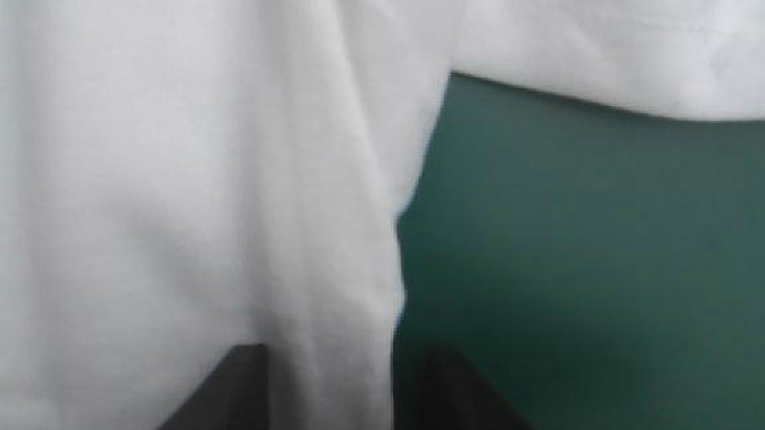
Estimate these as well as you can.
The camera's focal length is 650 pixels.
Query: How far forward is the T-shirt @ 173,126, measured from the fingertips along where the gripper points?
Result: 1.6 cm.
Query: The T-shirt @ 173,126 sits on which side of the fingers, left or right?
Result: Left.
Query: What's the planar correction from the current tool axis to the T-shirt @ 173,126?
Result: Left 3.2 cm, up 4.7 cm.
